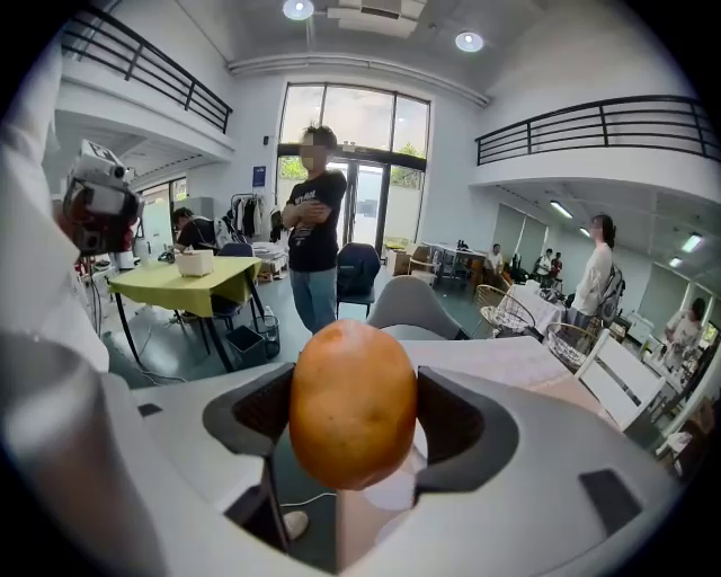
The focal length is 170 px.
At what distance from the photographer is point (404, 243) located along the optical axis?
14.129 ft

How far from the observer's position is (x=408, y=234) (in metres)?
4.231

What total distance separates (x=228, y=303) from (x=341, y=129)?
4248 mm

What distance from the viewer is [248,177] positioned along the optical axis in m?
2.940

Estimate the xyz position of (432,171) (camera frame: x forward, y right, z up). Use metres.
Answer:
(3.405, 1.684, 2.632)

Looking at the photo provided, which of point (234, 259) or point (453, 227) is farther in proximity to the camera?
point (453, 227)

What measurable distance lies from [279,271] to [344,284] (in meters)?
1.967

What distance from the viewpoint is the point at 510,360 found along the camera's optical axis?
0.362 meters

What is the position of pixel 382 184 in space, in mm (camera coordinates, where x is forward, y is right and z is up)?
(3697, 521, 2369)

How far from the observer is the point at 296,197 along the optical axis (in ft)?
2.994

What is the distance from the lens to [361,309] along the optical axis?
2174 mm

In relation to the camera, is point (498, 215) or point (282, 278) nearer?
point (282, 278)

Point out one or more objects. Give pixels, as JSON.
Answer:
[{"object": "food", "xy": [352, 405]}]

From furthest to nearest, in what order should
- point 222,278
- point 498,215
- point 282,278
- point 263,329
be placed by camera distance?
point 498,215, point 282,278, point 263,329, point 222,278

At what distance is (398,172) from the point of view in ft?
12.034

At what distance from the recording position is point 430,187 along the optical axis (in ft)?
11.598

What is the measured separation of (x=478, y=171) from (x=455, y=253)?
2576 mm

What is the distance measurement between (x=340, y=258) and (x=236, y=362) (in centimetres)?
123.6
